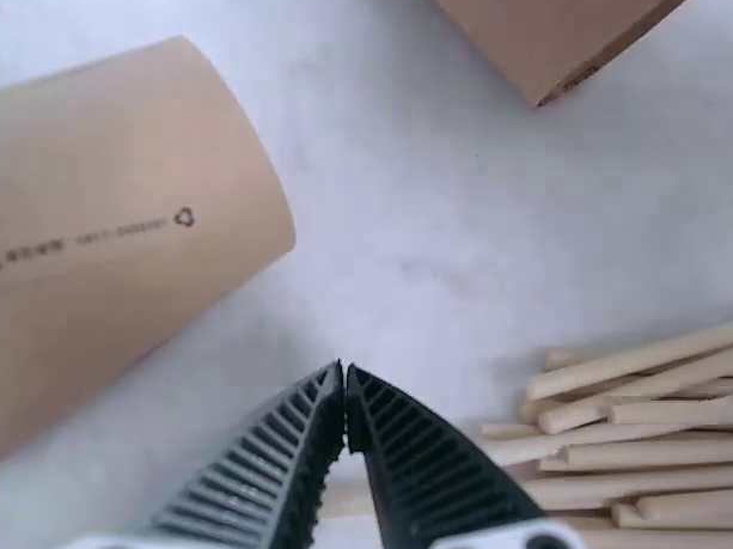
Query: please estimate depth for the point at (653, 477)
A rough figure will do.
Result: 0.15 metres
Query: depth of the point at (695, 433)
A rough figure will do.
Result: 0.15 metres
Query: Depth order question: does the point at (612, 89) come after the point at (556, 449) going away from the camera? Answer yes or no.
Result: Yes
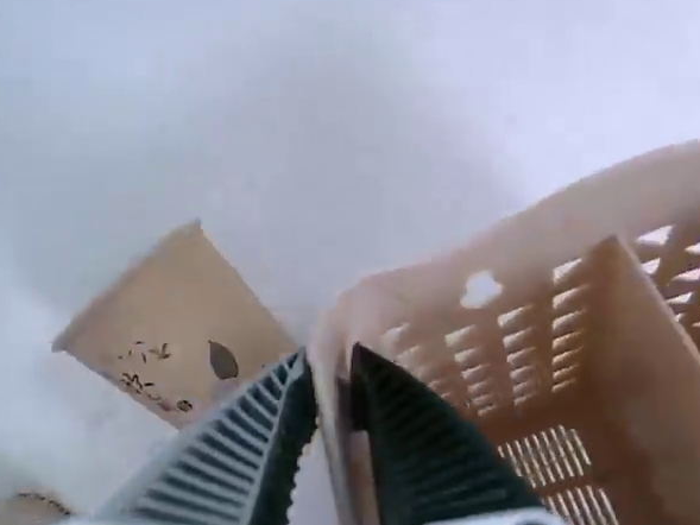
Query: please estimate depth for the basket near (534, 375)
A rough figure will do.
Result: 0.20 metres
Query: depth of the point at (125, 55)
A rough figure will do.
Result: 0.25 metres
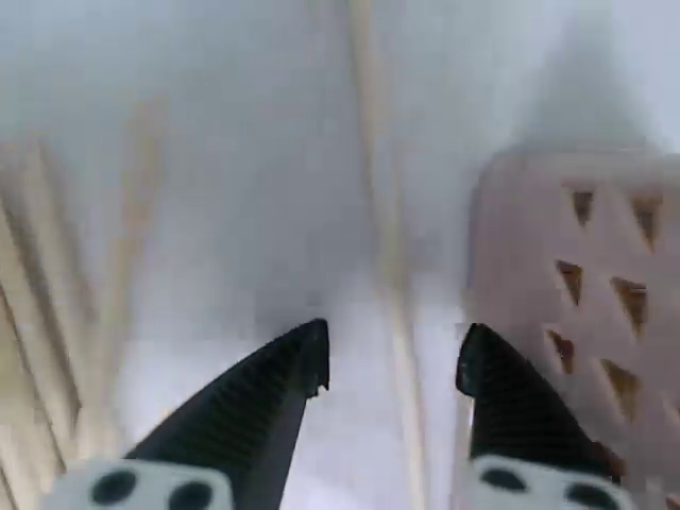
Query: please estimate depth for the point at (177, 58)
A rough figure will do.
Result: 0.11 metres
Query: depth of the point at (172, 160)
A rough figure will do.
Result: 0.12 metres
